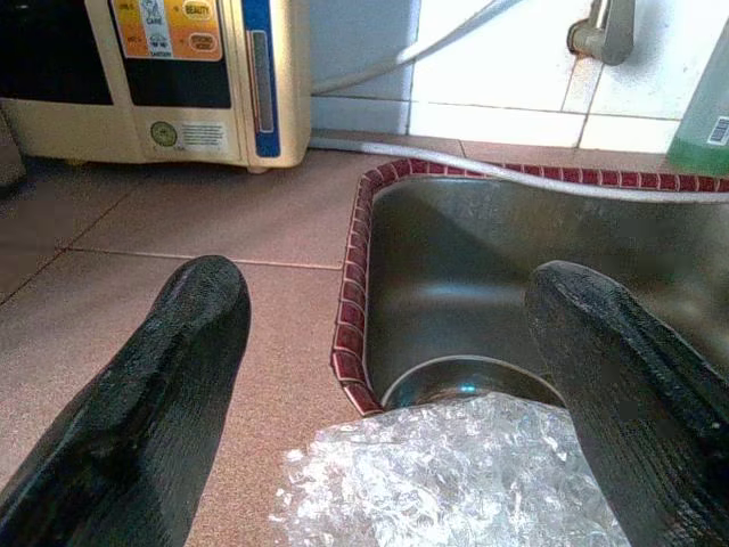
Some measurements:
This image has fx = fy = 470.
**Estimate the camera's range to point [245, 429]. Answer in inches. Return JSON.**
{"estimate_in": 7.7}

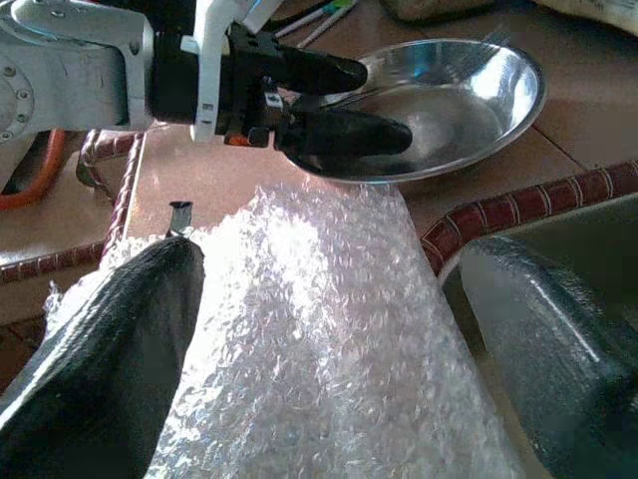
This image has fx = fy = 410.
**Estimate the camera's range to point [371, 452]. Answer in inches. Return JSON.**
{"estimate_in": 4.7}

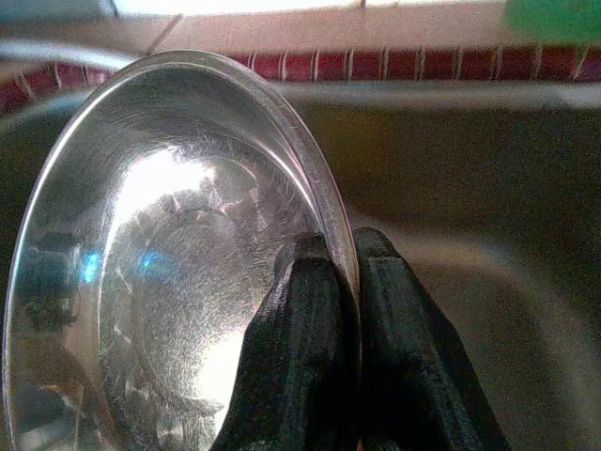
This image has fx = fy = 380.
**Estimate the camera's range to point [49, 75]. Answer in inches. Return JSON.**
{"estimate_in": 9.4}

